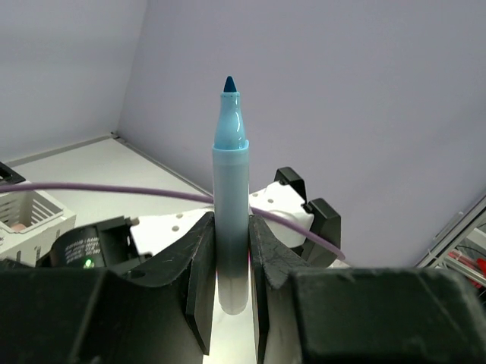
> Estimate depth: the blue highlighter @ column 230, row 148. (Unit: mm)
114 mm
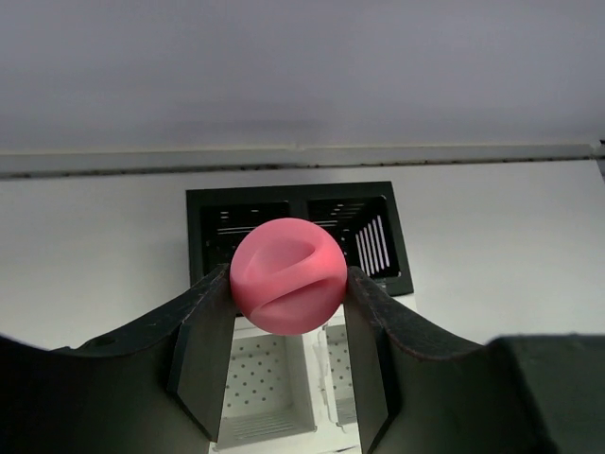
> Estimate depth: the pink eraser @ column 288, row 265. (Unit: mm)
126 mm
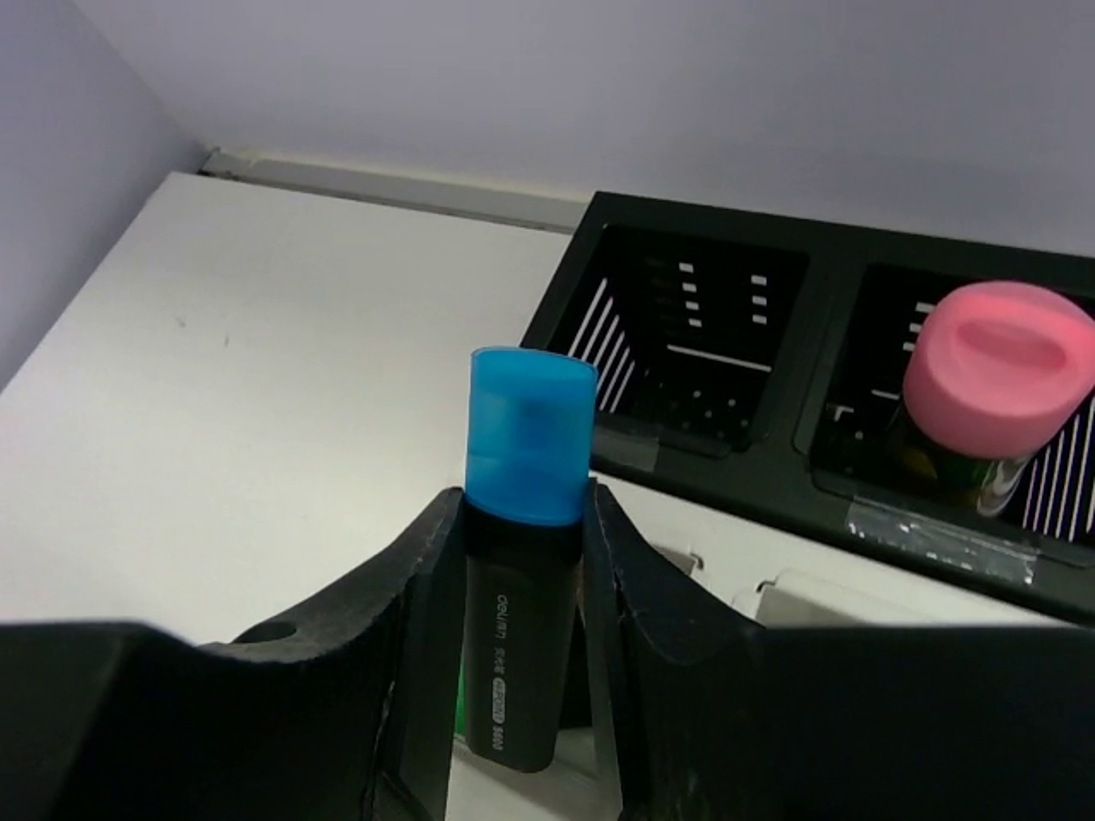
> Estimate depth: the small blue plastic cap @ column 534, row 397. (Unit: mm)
124 mm
